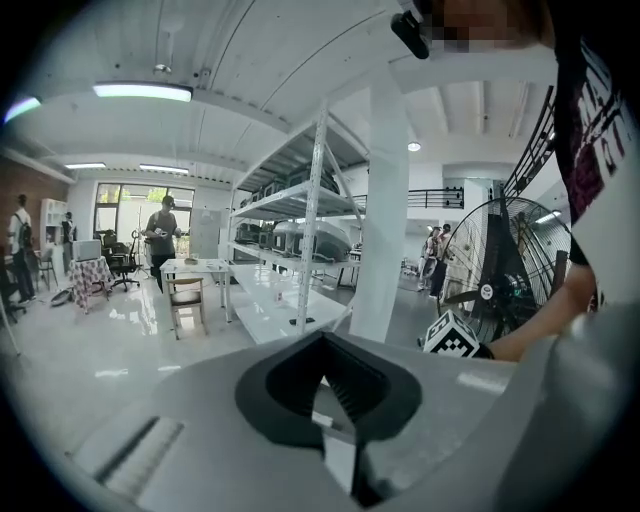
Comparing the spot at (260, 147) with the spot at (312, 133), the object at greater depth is the spot at (260, 147).
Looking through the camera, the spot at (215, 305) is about 2.08 m away.
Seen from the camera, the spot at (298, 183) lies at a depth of 0.95 m.
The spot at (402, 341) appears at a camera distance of 1.44 m.
